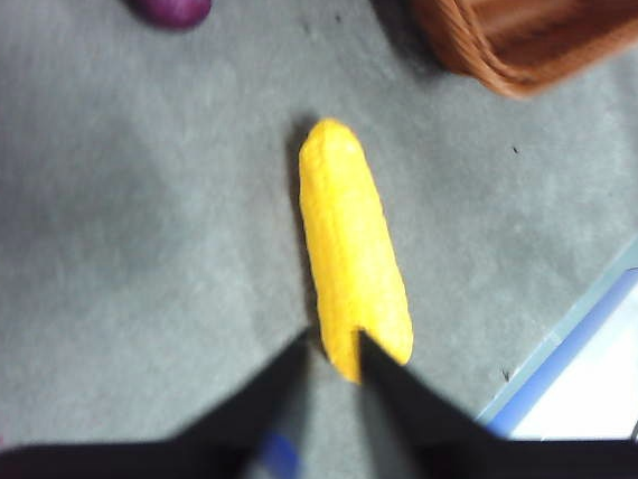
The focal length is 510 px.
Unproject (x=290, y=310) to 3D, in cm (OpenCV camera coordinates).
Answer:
(-1.4, 3.5, 25.3)

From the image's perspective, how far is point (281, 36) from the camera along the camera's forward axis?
27.3 centimetres

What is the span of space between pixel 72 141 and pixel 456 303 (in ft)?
0.743

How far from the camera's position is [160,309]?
0.722ft

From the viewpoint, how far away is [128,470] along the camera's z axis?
5.4 centimetres

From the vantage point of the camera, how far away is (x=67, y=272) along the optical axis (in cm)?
20.4

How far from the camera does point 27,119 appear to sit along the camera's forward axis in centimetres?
20.5

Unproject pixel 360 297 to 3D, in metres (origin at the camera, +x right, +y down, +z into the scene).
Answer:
(0.019, 0.027, 0.235)

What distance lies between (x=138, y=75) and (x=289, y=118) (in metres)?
0.076

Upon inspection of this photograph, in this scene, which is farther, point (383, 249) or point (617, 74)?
point (617, 74)

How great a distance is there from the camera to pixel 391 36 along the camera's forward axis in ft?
1.036

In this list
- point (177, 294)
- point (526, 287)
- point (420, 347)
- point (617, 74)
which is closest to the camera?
point (177, 294)

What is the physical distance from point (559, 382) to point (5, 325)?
338 millimetres

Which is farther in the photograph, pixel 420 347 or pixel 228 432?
pixel 420 347

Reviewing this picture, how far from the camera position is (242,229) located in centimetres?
24.5

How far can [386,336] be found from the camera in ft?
0.776

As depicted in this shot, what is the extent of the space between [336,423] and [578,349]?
8.63 inches

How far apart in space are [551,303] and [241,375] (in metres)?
0.241

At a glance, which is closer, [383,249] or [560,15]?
[383,249]

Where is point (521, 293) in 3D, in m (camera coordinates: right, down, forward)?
(0.139, 0.037, 0.347)

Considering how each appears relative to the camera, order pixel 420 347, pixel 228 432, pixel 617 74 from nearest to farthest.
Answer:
pixel 228 432 → pixel 420 347 → pixel 617 74

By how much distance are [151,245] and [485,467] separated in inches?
7.57

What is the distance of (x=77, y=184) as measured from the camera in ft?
0.691
